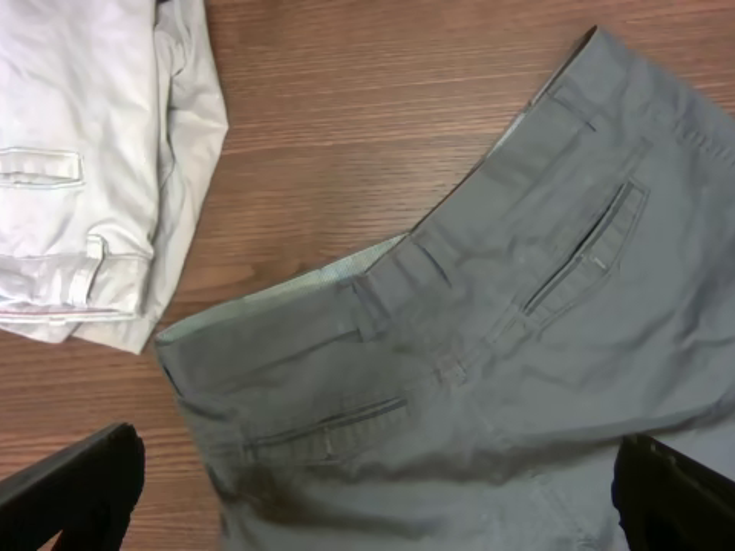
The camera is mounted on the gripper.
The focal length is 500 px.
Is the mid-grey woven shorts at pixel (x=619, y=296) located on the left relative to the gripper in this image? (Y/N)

N.

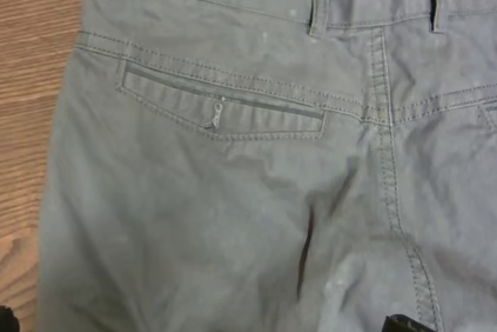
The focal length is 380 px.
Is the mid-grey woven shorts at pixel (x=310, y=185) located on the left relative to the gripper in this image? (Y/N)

N.

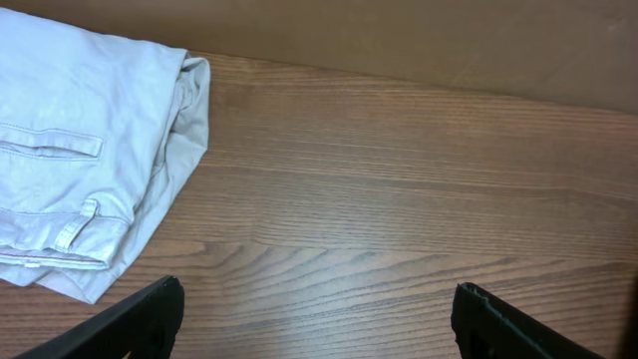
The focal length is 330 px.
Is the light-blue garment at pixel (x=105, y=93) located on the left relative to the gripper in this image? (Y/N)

Y.

